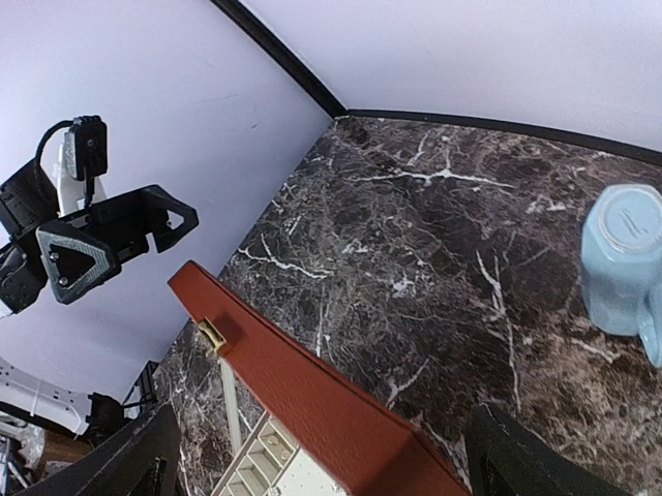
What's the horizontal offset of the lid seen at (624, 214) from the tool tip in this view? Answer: 186 mm right
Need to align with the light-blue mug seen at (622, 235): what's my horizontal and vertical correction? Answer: 181 mm right, then 26 mm up
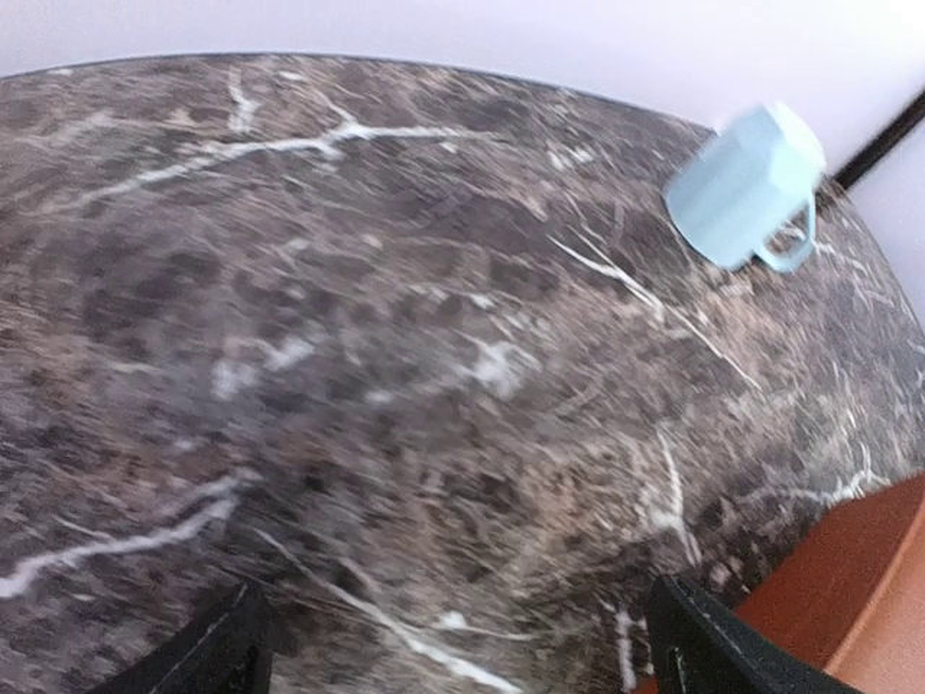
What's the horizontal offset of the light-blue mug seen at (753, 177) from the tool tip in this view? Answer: 192 mm right
